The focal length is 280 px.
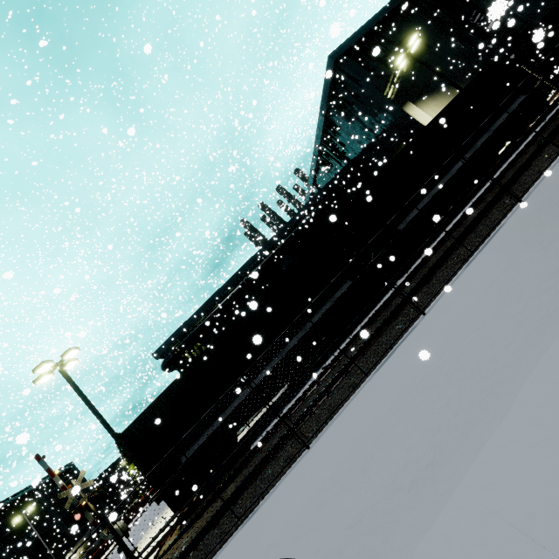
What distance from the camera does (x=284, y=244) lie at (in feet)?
98.6

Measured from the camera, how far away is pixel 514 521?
1.82m

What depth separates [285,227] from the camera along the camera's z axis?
31156 mm

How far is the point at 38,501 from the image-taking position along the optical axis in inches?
1673

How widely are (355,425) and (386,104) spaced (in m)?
26.9

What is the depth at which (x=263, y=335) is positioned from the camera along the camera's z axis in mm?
12117

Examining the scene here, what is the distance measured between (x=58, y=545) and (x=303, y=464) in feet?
187

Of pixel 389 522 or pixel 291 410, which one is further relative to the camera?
pixel 291 410

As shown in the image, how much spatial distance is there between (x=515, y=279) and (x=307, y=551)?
5180 mm

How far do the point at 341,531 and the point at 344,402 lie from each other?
9.98ft

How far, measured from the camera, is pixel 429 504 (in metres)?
3.06

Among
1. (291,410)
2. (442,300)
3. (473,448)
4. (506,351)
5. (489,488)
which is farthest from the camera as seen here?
(291,410)

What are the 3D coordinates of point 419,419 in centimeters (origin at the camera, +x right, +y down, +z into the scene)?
(202, 202, 402)

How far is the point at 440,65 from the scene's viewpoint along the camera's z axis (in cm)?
2459

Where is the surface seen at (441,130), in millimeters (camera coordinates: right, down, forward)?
(8165, -7505, 14086)

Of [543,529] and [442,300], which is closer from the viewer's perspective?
[543,529]

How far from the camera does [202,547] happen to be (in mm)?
6500

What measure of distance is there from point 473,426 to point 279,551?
10.7 feet

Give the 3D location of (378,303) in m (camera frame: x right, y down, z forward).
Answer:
(4.30, 1.04, 12.11)

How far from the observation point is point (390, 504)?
11.3 ft

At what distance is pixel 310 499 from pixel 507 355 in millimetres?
3652

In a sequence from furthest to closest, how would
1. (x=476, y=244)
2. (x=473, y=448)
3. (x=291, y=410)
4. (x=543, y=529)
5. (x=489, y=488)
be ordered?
1. (x=291, y=410)
2. (x=476, y=244)
3. (x=473, y=448)
4. (x=489, y=488)
5. (x=543, y=529)

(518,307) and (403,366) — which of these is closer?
(518,307)
